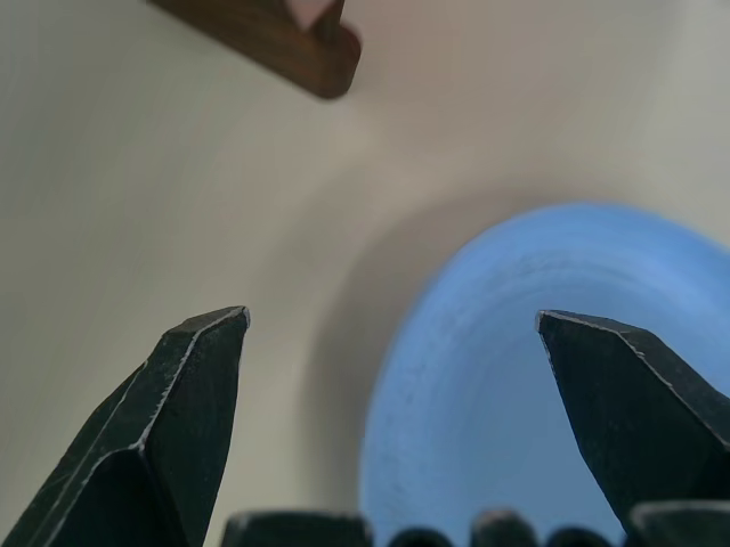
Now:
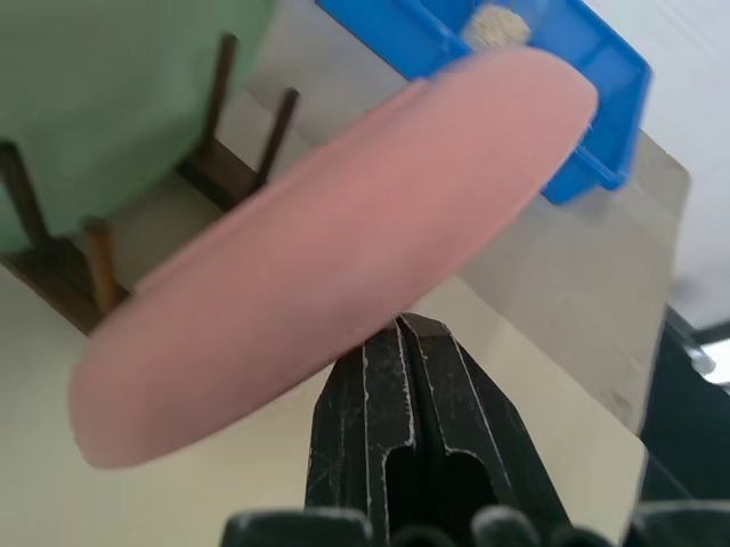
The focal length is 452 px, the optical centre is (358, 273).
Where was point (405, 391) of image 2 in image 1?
on the gripper
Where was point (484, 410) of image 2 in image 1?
on the gripper
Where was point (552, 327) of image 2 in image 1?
out of view
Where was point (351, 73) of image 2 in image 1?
out of view
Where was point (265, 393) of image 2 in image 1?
moved
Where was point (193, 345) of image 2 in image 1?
out of view
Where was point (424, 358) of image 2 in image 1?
on the gripper
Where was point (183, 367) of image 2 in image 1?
out of view
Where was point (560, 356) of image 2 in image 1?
out of view
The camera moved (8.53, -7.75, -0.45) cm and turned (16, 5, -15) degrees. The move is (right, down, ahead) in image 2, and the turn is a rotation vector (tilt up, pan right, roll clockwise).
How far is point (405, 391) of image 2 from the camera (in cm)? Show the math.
Match in image 1: it moves with the camera, so can't triangulate
Estimated depth ≈ 6.5 cm
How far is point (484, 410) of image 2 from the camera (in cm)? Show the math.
Match in image 1: it moves with the camera, so can't triangulate
Estimated depth ≈ 6.4 cm
